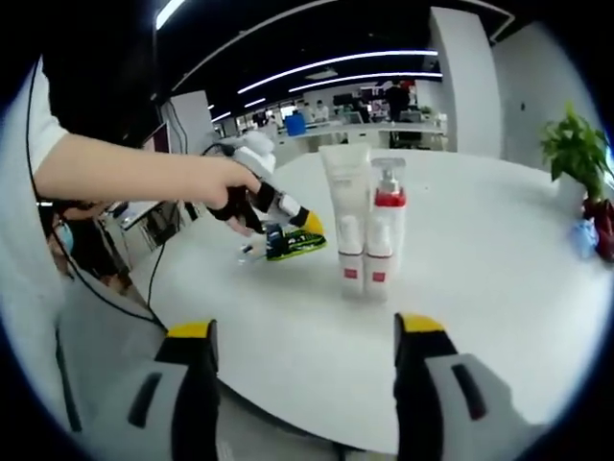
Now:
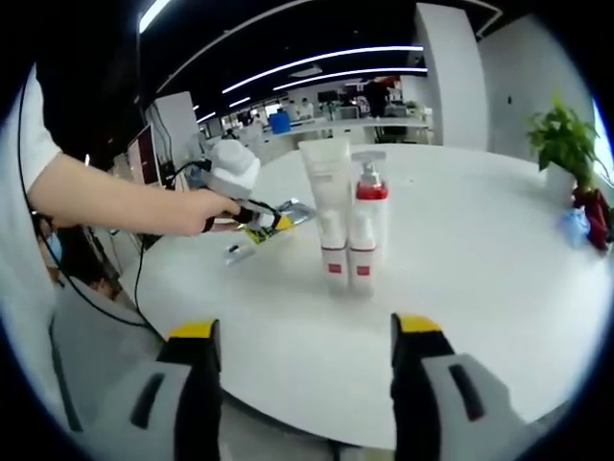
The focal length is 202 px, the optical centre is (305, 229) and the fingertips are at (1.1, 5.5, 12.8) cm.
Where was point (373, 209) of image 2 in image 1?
[391, 216]
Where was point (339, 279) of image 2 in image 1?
[354, 285]
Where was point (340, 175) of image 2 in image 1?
[359, 180]
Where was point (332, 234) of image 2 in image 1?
[349, 240]
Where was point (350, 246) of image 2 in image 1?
[367, 252]
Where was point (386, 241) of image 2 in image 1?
[401, 248]
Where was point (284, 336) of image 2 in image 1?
[296, 339]
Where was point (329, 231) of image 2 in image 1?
[347, 237]
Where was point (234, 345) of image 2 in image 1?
[243, 346]
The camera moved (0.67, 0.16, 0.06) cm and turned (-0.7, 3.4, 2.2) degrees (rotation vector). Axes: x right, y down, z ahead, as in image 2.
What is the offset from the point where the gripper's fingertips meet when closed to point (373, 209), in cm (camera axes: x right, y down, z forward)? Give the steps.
Same point in image 1: (391, 216)
Lens distortion: small
With the camera's turn undone = (391, 216) rotated by (0.7, -3.4, -2.2) degrees = (377, 211)
Disparity in x = 377 - 373 = 4 px, too small to triangulate
Depth ≈ 21.6 cm
Right of the camera ≈ 7.7 cm
Down from the camera ≈ -2.2 cm
From the fingertips = (right, down, depth) - fingertips = (7.7, -2.2, 21.6) - (1.1, 5.5, 12.8) = (6.6, -7.7, 8.8) cm
Between the fingers? no
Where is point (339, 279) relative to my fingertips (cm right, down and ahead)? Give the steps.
Same point in image 1: (354, 285)
Lens distortion: small
With the camera's turn undone = (354, 285) rotated by (0.7, -3.4, -2.2) degrees = (343, 280)
Disparity in x = 343 - 339 = 4 px, too small to triangulate
Depth ≈ 23.7 cm
Right of the camera ≈ 4.1 cm
Down from the camera ≈ 6.1 cm
From the fingertips = (right, down, depth) - fingertips = (4.1, 6.1, 23.7) - (1.1, 5.5, 12.8) = (3.0, 0.6, 10.9) cm
Between the fingers? no
